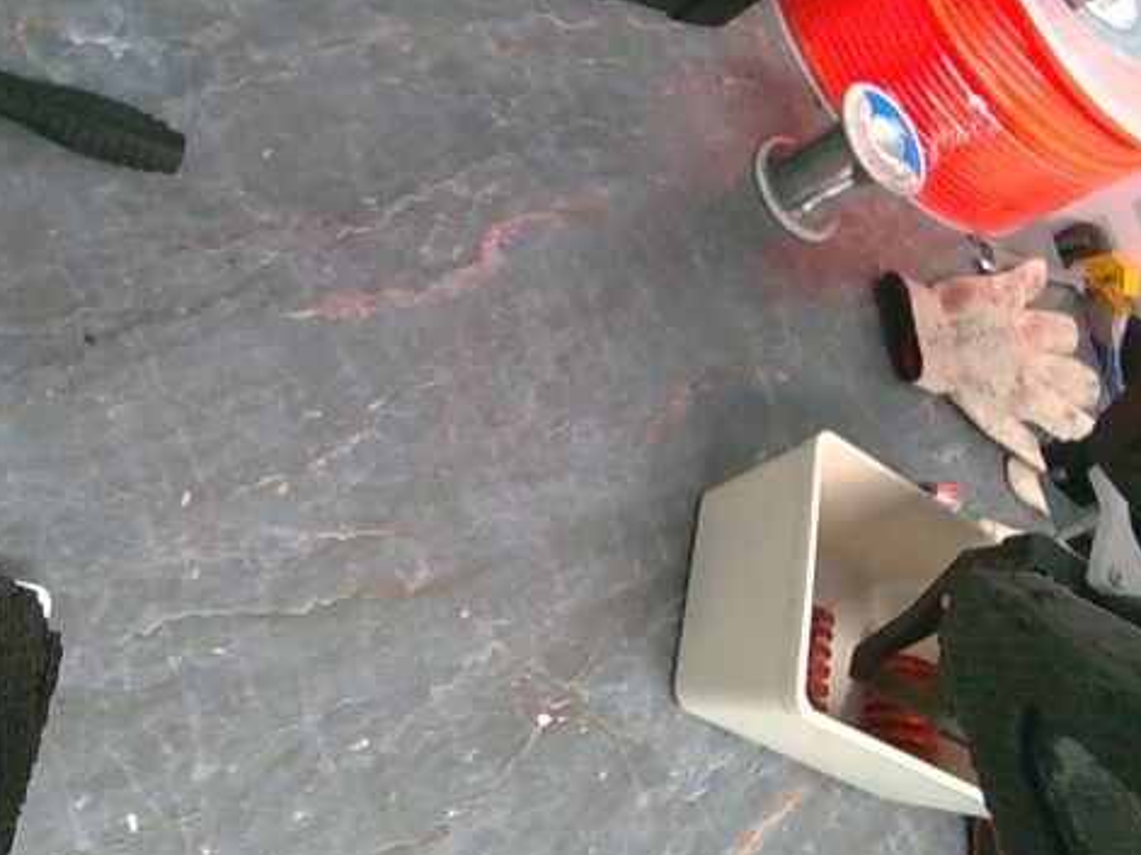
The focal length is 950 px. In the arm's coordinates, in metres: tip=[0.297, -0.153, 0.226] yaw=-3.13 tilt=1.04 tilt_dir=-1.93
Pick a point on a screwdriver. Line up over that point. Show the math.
Screwdriver: pixel (85, 122)
Going straight down, the gripper lands at: (106, 775)
Offset right in the image ~ -0.048 m
Offset up in the image ~ 0.197 m
Image right, in the arm's axes = (cos(yaw), sin(yaw)) = (cos(-3.13), sin(-3.13)) = (-1.000, -0.012)
Image up, in the arm's axes = (-sin(yaw), cos(yaw)) = (0.012, -1.000)
Move = offset right * image right + offset up * image up = -0.048 * (-1.000, -0.012) + 0.197 * (0.012, -1.000) = (0.050, -0.196) m
Target = tip + move = (0.297, -0.153) + (0.050, -0.196) = (0.347, -0.349) m
Distance to move = sqrt(0.050**2 + (-0.196)**2) = 0.202 m
Lined up before moving (within 0.02 m)? 0.202 >= 0.02, so no
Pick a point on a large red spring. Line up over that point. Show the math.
Large red spring: pixel (909, 727)
Going straight down, the gripper lands at: (106, 775)
Offset right in the image ~ 0.308 m
Offset up in the image ~ 0.025 m
Image right, in the arm's axes = (cos(yaw), sin(yaw)) = (cos(-3.13), sin(-3.13)) = (-1.000, -0.012)
Image up, in the arm's axes = (-sin(yaw), cos(yaw)) = (0.012, -1.000)
Move = offset right * image right + offset up * image up = 0.308 * (-1.000, -0.012) + 0.025 * (0.012, -1.000) = (-0.308, -0.029) m
Target = tip + move = (0.297, -0.153) + (-0.308, -0.029) = (-0.011, -0.182) m
Distance to move = sqrt((-0.308)**2 + (-0.029)**2) = 0.309 m
Lined up before moving (within 0.02 m)? 0.309 >= 0.02, so no
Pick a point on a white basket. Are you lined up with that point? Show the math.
White basket: pixel (807, 534)
Going straight down, the gripper lands at: (106, 775)
Offset right in the image ~ 0.221 m
Offset up in the image ~ 0.085 m
Image right, in the arm's axes = (cos(yaw), sin(yaw)) = (cos(-3.13), sin(-3.13)) = (-1.000, -0.012)
Image up, in the arm's axes = (-sin(yaw), cos(yaw)) = (0.012, -1.000)
Move = offset right * image right + offset up * image up = 0.221 * (-1.000, -0.012) + 0.085 * (0.012, -1.000) = (-0.220, -0.088) m
Target = tip + move = (0.297, -0.153) + (-0.220, -0.088) = (0.077, -0.241) m
Distance to move = sqrt((-0.220)**2 + (-0.088)**2) = 0.237 m
Lined up (within 0.02 m)? 0.237 >= 0.02, so no
